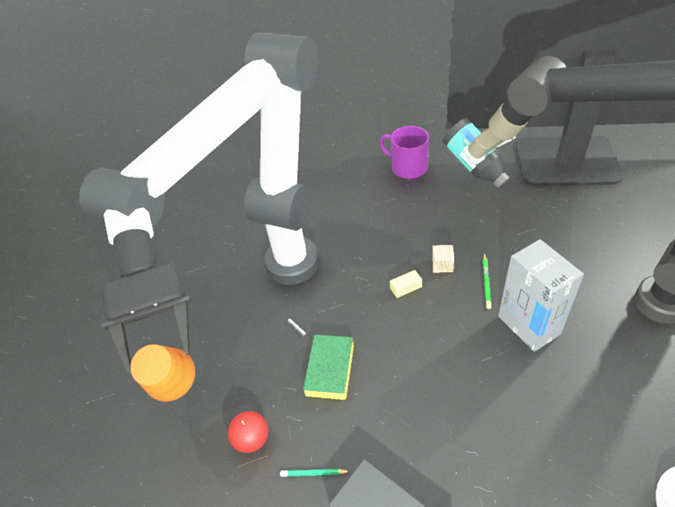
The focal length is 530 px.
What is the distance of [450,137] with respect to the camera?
103.1 cm

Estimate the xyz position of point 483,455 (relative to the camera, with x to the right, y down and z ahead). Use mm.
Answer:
(228, 315, 829)

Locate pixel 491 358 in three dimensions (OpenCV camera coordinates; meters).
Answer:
(0.272, 0.186, 0.939)

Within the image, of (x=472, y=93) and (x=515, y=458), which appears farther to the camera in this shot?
(x=472, y=93)

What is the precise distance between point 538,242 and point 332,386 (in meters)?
0.420

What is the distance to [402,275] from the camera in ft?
3.446

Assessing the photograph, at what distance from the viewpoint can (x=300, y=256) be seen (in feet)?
3.544

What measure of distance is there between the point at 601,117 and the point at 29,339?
50.84 inches

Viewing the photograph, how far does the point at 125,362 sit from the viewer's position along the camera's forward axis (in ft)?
2.478

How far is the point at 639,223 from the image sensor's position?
1.112 m

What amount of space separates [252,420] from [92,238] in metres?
0.670

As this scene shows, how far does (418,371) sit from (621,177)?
0.672 m

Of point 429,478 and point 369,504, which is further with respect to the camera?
point 429,478

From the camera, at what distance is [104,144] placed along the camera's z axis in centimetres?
150.6

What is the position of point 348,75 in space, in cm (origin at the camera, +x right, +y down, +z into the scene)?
(3.5, -54.2, 162.0)

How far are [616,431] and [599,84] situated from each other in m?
0.530

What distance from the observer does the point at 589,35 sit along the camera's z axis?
3.389 feet

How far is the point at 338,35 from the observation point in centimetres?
180.1

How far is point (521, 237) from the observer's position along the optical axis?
1.118m

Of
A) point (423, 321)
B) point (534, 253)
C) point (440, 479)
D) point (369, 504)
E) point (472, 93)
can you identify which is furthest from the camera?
point (472, 93)

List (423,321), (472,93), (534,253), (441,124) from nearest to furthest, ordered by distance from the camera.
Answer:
(534,253) → (423,321) → (472,93) → (441,124)

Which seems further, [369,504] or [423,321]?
[423,321]

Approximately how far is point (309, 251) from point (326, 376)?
289mm
